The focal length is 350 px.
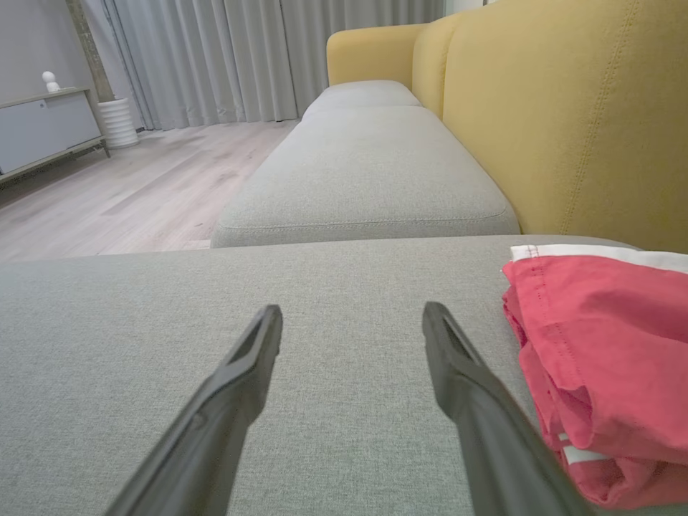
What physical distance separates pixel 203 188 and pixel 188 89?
2184 millimetres

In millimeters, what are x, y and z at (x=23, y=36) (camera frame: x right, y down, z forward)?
(-2155, -1496, 2384)

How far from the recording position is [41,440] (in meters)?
0.222

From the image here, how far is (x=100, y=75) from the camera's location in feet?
9.592

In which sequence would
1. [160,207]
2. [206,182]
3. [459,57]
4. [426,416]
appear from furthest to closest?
[206,182] → [160,207] → [459,57] → [426,416]

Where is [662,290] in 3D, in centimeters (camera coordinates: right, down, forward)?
(19.7, 2.0, 20.9)

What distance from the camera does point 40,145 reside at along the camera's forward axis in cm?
215.3

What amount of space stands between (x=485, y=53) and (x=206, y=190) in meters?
1.452

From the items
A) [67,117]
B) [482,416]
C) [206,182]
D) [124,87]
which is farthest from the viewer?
[124,87]

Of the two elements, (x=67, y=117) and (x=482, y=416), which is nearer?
(x=482, y=416)

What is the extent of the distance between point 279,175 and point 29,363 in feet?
1.824

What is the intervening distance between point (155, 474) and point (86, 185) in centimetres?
265.3

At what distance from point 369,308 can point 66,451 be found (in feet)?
0.785

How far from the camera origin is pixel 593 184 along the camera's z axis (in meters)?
0.503

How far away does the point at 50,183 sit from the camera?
90.26 inches

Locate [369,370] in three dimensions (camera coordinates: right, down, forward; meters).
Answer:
(0.019, 0.083, 0.252)

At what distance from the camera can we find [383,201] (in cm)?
62.3

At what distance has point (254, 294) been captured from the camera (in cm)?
34.7

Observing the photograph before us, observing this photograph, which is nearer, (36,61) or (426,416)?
(426,416)

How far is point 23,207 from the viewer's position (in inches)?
74.64

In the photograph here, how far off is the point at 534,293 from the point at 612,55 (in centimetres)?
40.1

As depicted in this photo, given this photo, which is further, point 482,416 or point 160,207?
point 160,207

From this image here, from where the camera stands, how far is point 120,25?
10.731ft
